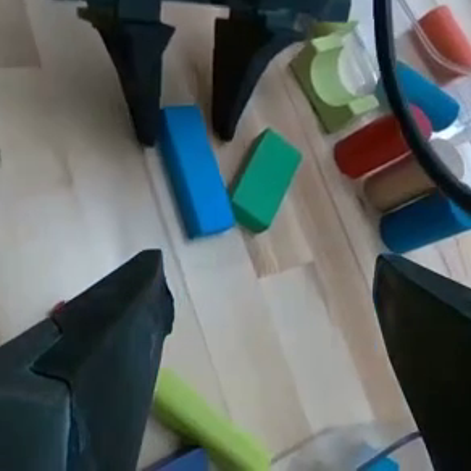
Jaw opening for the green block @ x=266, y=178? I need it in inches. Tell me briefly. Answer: Edge to edge, the green block @ x=266, y=178 spans 1.2 in.
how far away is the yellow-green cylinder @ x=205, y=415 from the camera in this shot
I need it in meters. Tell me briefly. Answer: The camera is separated from the yellow-green cylinder @ x=205, y=415 by 0.233 m.
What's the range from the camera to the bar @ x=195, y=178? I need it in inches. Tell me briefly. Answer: The range from the camera to the bar @ x=195, y=178 is 11.3 in.
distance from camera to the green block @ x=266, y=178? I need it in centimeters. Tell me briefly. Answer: Seen from the camera, the green block @ x=266, y=178 lies at a depth of 31.1 cm.
